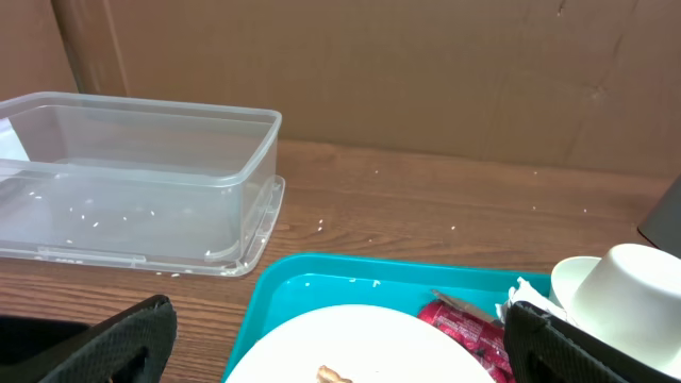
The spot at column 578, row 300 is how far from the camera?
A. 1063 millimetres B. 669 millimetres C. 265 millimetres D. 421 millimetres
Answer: C.
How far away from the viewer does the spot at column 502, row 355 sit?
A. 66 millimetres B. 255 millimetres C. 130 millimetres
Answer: B.
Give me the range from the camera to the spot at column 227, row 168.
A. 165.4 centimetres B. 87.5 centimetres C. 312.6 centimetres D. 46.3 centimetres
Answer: D.
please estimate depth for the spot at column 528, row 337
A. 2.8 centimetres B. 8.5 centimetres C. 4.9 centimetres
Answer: B.
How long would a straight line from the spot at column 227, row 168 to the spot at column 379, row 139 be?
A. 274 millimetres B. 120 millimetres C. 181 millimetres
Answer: A.
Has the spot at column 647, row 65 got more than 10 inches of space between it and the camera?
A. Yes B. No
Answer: A.
